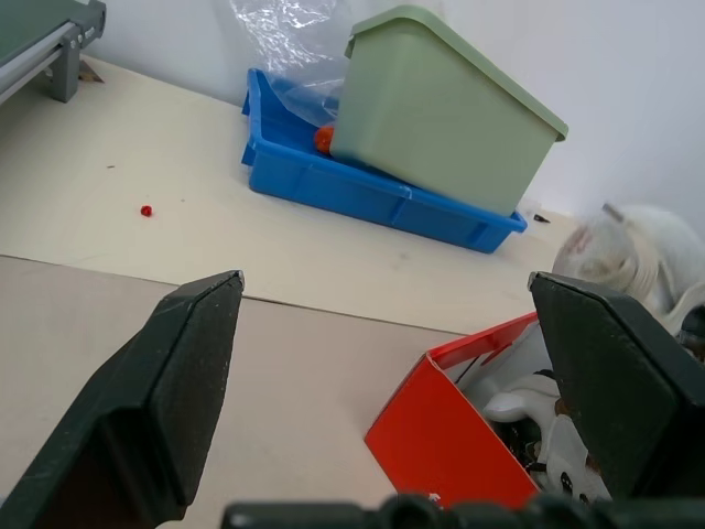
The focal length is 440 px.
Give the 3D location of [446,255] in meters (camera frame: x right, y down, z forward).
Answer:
(0.116, -0.014, 0.532)

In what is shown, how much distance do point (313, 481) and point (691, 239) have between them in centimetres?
22.3

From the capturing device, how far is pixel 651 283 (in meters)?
0.20

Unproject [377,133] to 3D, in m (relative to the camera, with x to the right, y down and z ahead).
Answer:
(0.027, -0.139, 0.453)

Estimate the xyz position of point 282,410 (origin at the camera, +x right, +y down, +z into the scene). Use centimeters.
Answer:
(-4.1, 8.7, 26.3)

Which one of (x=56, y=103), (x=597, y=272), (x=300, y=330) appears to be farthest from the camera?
(x=56, y=103)

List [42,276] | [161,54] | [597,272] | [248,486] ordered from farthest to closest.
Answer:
[161,54]
[42,276]
[248,486]
[597,272]

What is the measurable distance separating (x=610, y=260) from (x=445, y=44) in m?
0.34

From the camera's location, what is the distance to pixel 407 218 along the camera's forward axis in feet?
1.69

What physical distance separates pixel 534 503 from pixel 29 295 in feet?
0.96

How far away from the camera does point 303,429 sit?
25.8 centimetres

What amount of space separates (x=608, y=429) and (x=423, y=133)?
1.426 feet

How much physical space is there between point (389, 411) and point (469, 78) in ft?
1.23

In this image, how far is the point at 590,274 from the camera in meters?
0.19

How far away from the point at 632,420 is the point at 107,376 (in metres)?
0.08

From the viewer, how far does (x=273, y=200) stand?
463 mm

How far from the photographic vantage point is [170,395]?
2.53 inches

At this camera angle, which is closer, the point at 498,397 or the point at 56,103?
the point at 498,397

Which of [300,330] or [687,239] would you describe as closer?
[687,239]

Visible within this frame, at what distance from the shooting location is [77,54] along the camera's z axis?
445mm

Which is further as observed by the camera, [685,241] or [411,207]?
[411,207]

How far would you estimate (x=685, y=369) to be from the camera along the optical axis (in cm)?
6.3

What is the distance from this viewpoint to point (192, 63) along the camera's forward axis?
0.57m
